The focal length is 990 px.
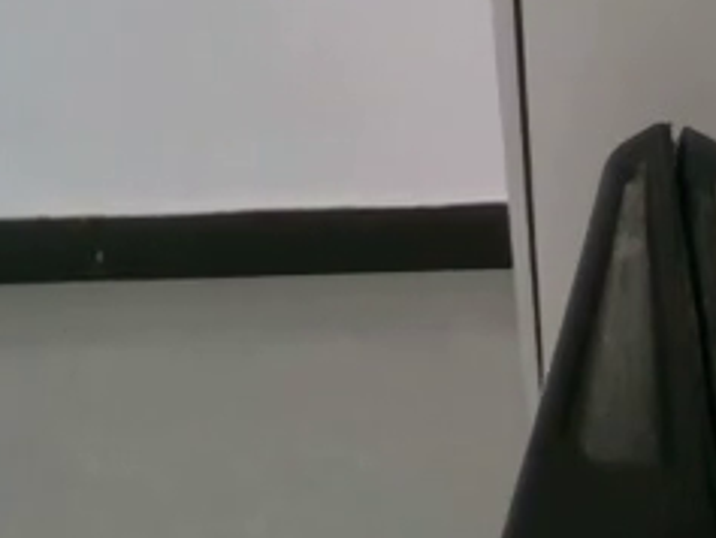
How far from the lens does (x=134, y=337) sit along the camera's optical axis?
82.3cm

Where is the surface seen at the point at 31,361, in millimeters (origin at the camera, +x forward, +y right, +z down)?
(827, -235, 67)

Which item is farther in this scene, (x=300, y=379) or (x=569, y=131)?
(x=300, y=379)

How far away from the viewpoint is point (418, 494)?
680mm

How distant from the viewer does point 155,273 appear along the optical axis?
850 mm

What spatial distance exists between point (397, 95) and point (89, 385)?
31.2 cm

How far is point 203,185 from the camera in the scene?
2.620 ft

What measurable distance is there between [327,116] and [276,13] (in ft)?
0.28

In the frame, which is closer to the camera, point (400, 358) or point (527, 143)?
point (527, 143)

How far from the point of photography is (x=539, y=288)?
0.48 meters

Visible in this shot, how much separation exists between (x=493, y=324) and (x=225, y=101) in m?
0.26

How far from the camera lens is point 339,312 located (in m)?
0.80

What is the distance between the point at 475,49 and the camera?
68.1cm

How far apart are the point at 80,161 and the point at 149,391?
0.18 m

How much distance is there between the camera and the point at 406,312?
78.8 centimetres

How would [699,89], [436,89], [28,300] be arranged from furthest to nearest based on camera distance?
[28,300] → [436,89] → [699,89]

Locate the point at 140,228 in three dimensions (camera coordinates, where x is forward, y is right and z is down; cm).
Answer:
(82.7, -16.1, -3.3)
